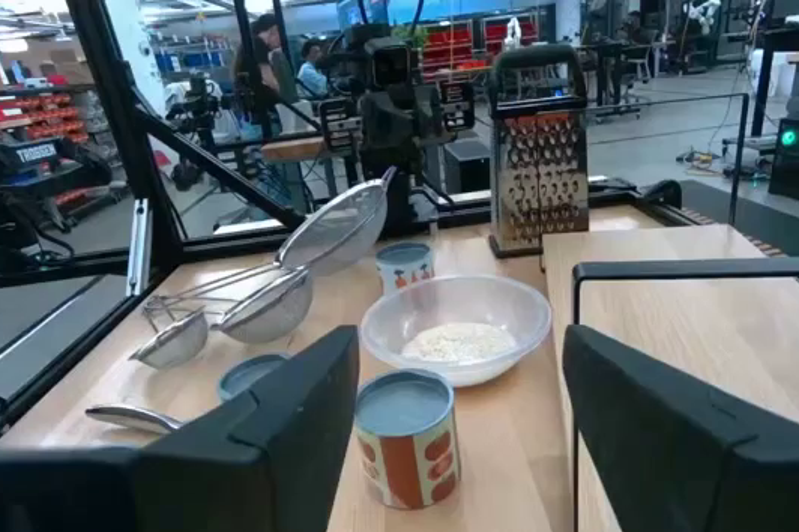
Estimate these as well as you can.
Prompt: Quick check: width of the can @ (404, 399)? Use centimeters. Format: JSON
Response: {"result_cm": 5.7}

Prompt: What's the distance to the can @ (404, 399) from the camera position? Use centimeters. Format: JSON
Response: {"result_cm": 30.3}

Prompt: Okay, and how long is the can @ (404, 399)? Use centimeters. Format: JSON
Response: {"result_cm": 8.3}

